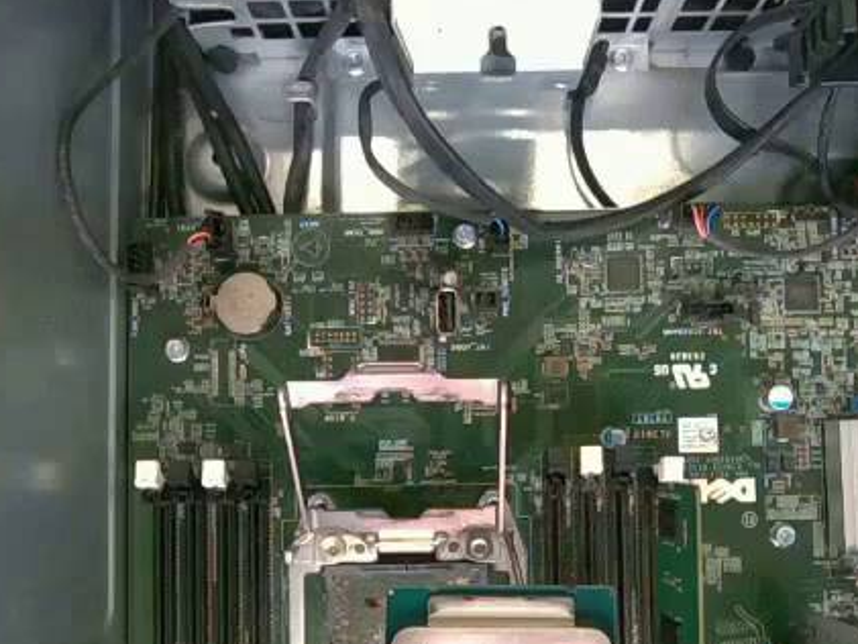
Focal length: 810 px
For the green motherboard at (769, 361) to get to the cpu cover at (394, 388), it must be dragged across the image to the left.
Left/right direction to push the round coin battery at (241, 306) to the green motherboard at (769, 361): right.
